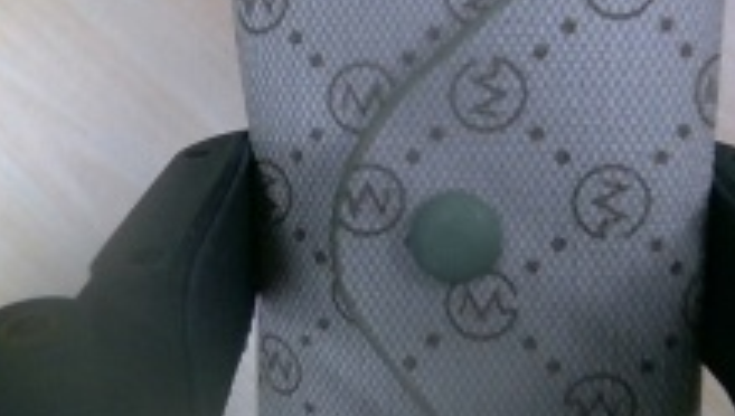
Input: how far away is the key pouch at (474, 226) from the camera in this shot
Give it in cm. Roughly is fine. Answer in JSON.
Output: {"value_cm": 8}
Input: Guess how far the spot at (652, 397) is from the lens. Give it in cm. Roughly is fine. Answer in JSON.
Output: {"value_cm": 8}
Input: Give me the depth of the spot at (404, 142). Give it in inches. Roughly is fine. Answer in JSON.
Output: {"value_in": 3}
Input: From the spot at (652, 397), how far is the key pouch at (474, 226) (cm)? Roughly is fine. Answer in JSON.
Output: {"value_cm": 3}
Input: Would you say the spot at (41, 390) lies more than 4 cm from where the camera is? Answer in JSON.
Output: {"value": true}
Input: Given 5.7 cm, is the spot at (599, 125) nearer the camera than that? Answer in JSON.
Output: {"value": false}
